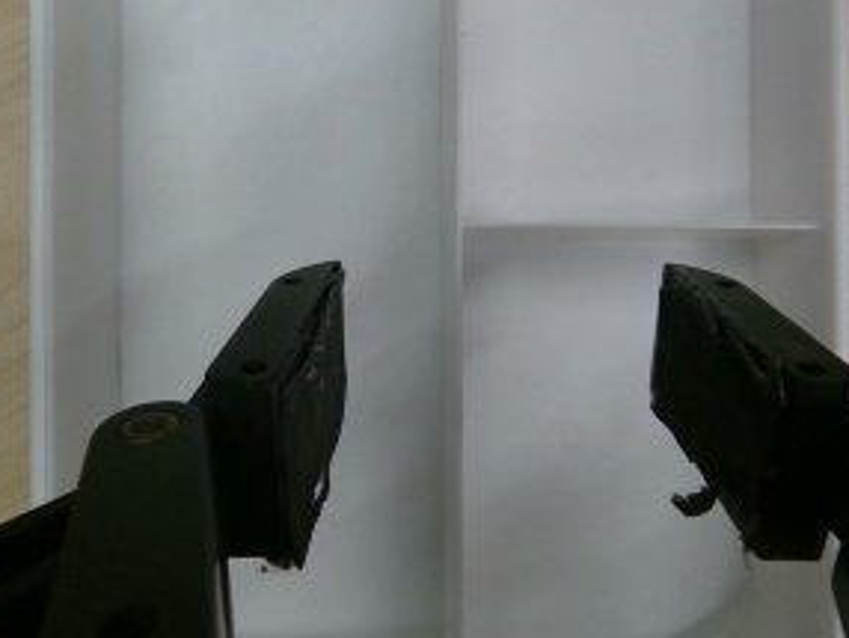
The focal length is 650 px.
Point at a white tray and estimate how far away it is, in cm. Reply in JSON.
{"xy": [512, 111], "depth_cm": 15.3}
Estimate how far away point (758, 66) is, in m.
0.157
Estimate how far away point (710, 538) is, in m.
0.157
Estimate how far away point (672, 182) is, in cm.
15.6
